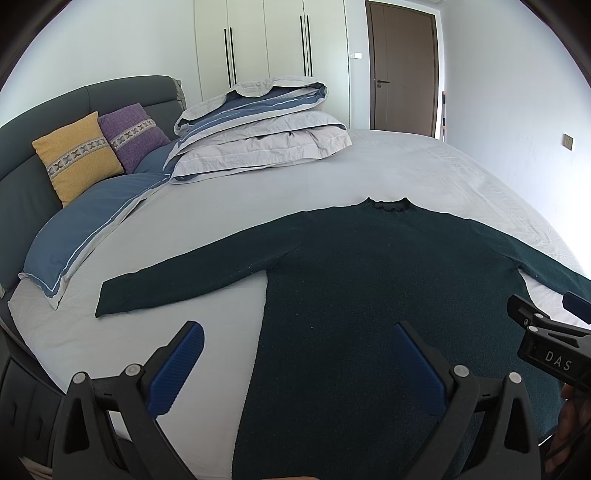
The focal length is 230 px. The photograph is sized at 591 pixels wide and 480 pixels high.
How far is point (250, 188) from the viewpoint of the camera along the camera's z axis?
21.80 inches

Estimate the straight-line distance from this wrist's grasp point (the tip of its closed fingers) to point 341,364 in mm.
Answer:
106

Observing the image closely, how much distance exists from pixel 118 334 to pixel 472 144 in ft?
8.156

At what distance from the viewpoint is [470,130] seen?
4.613 ft

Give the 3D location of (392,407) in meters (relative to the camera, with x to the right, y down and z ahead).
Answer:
(0.086, 0.135, 0.155)

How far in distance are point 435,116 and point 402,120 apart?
0.444 metres

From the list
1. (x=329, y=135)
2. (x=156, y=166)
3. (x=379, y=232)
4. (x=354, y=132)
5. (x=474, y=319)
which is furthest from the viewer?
(x=354, y=132)

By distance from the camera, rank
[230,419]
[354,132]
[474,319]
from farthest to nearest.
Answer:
[354,132] > [474,319] > [230,419]

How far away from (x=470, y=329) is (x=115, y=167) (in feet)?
4.015

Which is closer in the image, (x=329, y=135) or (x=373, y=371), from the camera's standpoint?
(x=373, y=371)

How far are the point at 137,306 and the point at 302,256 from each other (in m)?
0.257

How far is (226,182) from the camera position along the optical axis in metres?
0.609

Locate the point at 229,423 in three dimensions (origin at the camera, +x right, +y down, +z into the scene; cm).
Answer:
(-6.2, 15.8, 16.3)

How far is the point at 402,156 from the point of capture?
0.726 m

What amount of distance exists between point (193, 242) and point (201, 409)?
0.968 ft

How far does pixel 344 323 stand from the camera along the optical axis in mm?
234

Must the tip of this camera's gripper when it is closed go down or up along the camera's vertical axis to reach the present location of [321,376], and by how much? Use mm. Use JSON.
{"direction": "down", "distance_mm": 78}

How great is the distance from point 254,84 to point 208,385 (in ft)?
2.902

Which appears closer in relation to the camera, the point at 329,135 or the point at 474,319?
the point at 474,319

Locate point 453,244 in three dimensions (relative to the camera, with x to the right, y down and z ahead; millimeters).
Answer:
(269, -18, 321)

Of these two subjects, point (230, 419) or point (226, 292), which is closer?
point (230, 419)

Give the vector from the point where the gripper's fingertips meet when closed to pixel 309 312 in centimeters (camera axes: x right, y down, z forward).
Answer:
(1.5, 3.0, 11.9)

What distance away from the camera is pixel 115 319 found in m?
0.254

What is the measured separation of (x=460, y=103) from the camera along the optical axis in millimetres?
1407

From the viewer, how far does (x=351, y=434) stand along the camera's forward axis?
139 millimetres

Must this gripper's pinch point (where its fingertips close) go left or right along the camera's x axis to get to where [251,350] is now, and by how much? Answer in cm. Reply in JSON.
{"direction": "left", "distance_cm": 4.8}

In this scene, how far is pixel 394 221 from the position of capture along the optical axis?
0.384 metres
